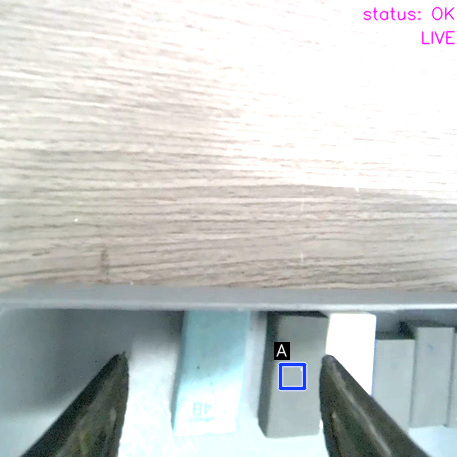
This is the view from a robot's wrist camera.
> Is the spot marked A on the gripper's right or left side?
right
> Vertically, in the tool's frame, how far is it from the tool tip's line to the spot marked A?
down: 1.0 inches
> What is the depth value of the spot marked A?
4.7 inches
